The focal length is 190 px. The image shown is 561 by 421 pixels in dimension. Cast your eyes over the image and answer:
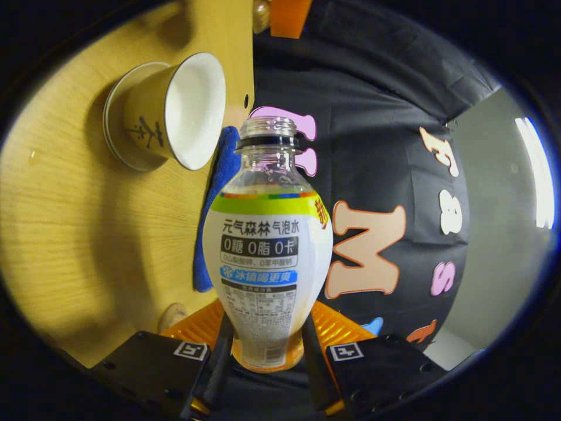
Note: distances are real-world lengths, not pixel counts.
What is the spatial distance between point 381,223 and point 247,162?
2.287ft

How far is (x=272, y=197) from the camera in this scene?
6.8 cm

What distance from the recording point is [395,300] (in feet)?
1.88

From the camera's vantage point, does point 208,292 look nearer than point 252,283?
No

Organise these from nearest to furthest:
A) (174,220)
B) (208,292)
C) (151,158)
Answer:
1. (151,158)
2. (174,220)
3. (208,292)

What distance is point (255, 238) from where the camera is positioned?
6.3cm

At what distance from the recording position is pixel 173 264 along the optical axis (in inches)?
7.89

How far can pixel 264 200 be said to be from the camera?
0.07 meters

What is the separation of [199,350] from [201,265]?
234 millimetres

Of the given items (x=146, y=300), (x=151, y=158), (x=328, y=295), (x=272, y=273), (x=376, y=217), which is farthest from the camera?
(x=376, y=217)

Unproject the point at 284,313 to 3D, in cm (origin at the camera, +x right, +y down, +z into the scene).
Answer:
(0.2, 5.1, 7.1)

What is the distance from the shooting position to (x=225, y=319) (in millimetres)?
88

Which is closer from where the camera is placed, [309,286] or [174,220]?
[309,286]

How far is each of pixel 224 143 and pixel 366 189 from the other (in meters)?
0.55

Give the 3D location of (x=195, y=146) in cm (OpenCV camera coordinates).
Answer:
(-5.7, -5.0, 11.2)

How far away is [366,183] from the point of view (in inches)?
26.37

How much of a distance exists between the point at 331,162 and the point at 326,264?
0.66m

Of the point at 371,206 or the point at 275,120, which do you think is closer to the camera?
the point at 275,120

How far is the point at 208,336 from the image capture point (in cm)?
7.0

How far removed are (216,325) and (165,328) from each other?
5.35 inches

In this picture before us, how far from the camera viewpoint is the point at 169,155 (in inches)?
3.46

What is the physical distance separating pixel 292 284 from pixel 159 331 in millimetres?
199

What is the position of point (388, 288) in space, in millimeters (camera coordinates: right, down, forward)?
(421, 334, 585)
